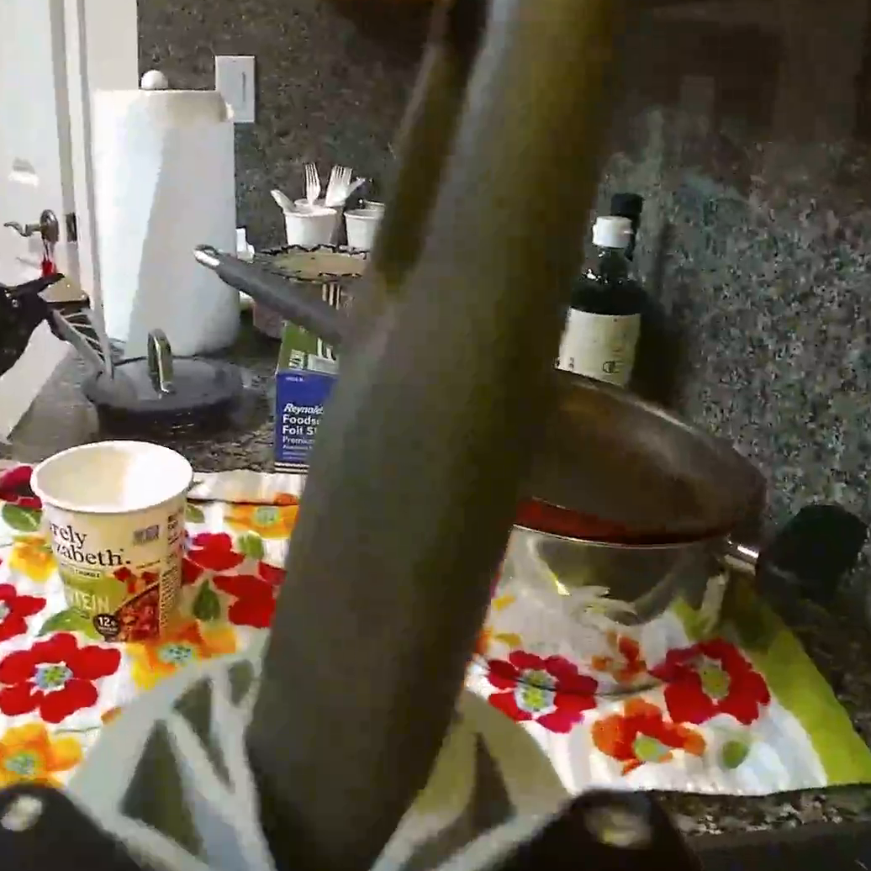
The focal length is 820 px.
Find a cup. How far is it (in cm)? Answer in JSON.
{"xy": [131, 521], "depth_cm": 43.3}
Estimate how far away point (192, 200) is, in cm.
84.7
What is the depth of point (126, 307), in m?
0.875
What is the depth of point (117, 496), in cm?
48.8
